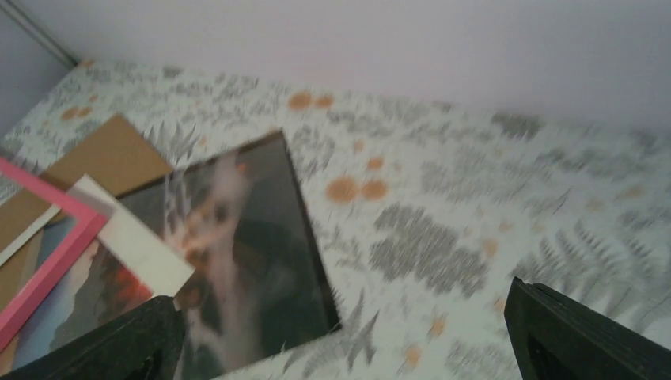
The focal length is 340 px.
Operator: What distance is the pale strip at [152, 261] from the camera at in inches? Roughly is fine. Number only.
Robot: 17
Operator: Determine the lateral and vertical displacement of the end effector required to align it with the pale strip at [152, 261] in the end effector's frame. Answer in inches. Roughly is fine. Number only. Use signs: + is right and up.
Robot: [-10, -8]
